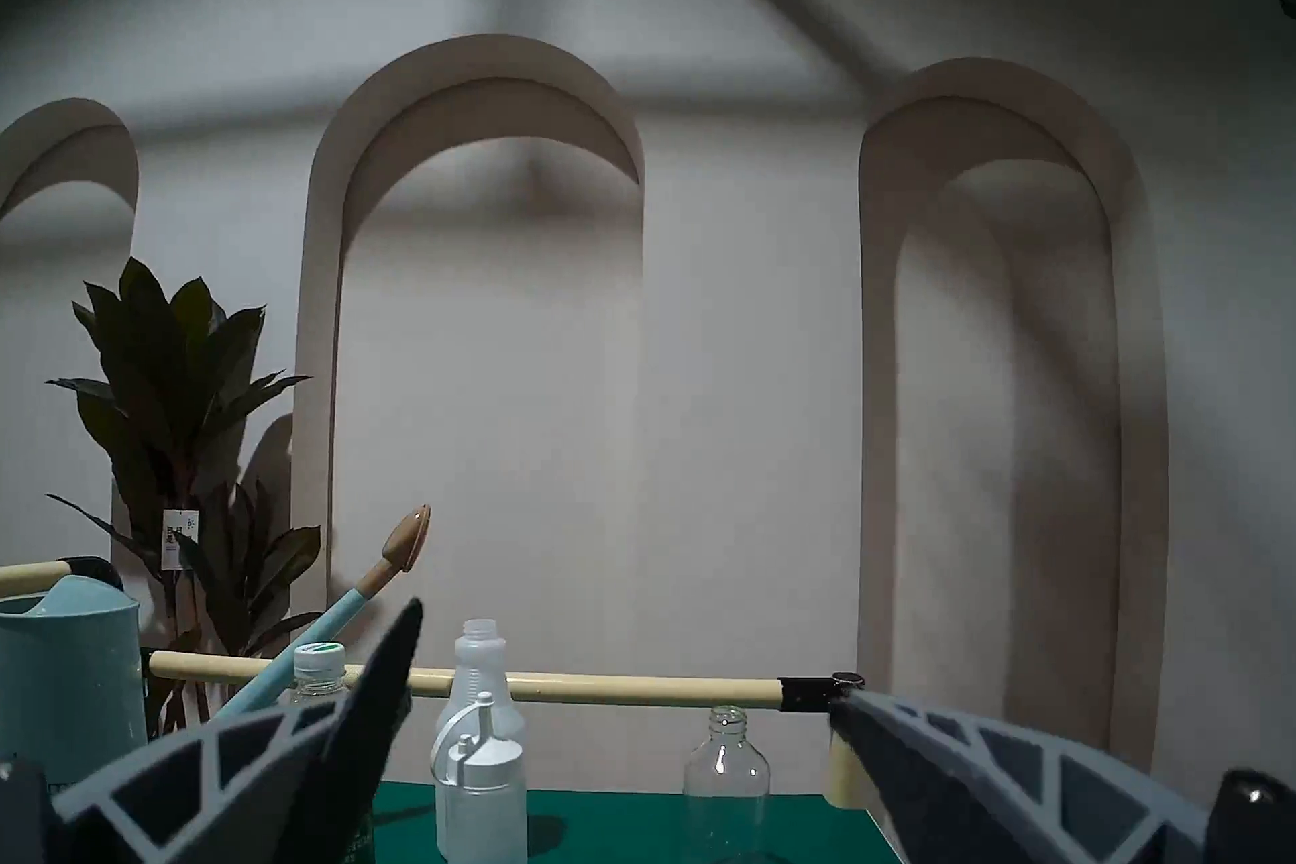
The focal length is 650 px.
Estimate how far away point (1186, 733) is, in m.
1.414
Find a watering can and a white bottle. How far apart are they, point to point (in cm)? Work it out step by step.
Watering can: at (62, 654), depth ≈ 37.8 cm
White bottle: at (479, 769), depth ≈ 39.1 cm
Difference across the image ≈ 28.9 cm
Depth difference = 39.1 - 37.8 = 1.3 cm
Straight-line distance = √(difference across the image² + depth difference²) = √(28.9² + 1.3²) = 28.9 cm
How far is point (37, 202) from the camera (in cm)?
164.8
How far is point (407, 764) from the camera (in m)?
1.586
